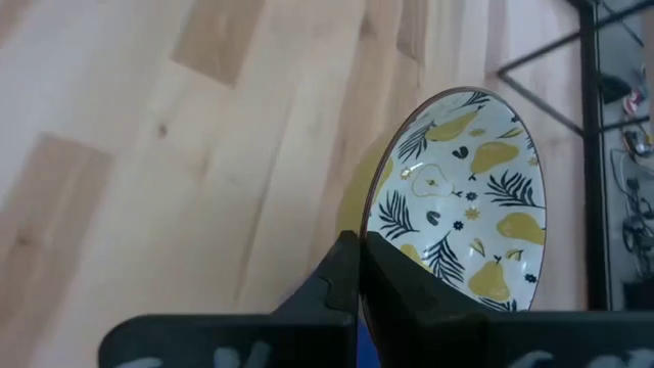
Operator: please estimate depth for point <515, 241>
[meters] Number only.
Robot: 0.151
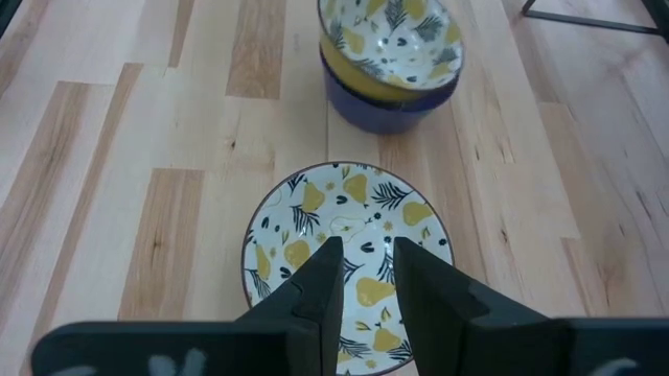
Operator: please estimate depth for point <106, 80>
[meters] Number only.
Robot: 0.281
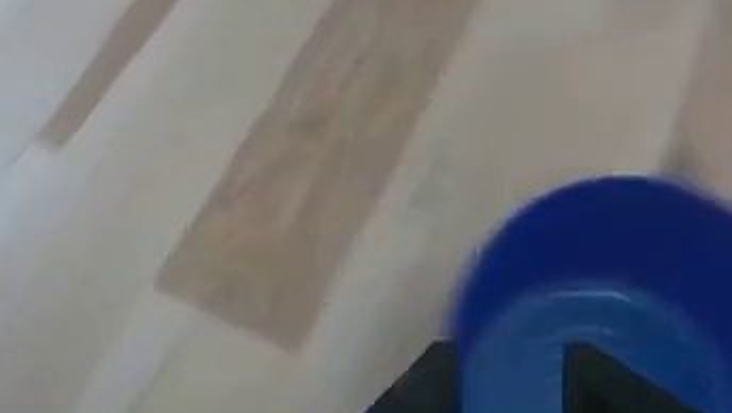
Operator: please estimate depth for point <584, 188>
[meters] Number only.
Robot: 0.181
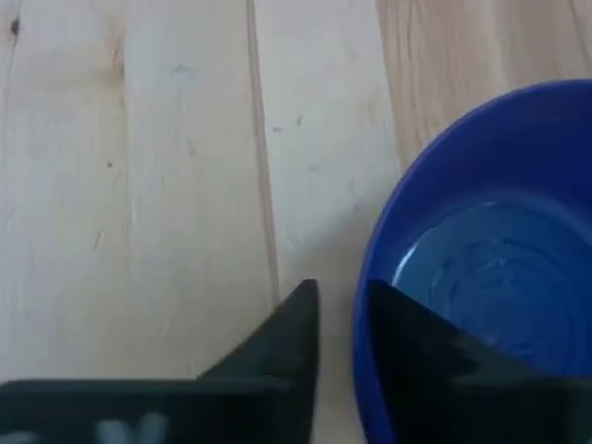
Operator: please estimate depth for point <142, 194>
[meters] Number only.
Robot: 0.123
